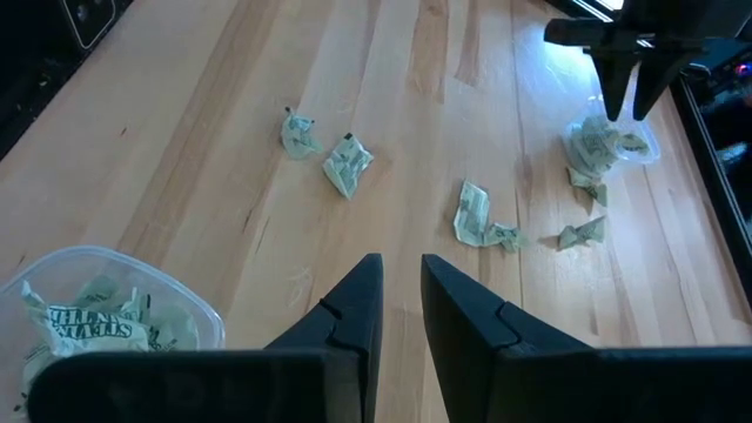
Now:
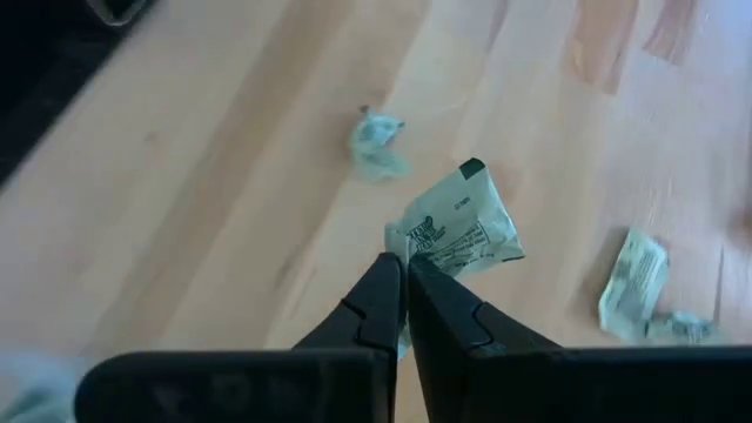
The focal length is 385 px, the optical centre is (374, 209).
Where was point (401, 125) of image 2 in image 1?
[313, 121]
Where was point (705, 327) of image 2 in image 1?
[512, 231]
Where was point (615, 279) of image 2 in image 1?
[460, 210]
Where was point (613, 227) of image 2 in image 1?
[455, 179]
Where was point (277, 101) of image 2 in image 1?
[221, 106]
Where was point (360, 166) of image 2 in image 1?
[290, 147]
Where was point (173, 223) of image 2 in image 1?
[154, 192]
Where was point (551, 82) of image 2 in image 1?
[404, 96]
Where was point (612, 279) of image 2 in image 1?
[459, 210]
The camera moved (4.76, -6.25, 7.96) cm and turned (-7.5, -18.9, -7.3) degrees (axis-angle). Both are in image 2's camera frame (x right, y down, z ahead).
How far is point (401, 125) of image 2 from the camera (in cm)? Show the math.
In image 1: (313, 121)
Lens distortion: small
Corrected for the turn = (313, 121) rotated by (7.5, 18.9, 7.3) degrees = (457, 66)
Disparity in y = 66 − 125 = -59 px
Pixels from centre = 66 − 209 = -143 px
Depth = (focal length × move down − pixels from centre × move ahead) ÷ disparity = (385 × (-6.25) − (-143) × 7.96) ÷ (-59) = (-2406.25 − (-1138.28)) ÷ (-59) = -1267.97 ÷ (-59) = 21.5 cm
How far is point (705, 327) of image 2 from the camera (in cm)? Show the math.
In image 1: (512, 231)
Lens distortion: small
Corrected for the turn = (512, 231) rotated by (7.5, 18.9, 7.3) degrees = (679, 210)
Disparity in y = 210 − 327 = -117 px
Pixels from centre = 210 − 209 = 1 px
Depth = (focal length × move down − pixels from centre × move ahead) ÷ disparity = (385 × (-6.25) − 1 × 7.96) ÷ (-117) = (-2406.25 − 7.96) ÷ (-117) = -2414.21 ÷ (-117) = 20.6 cm
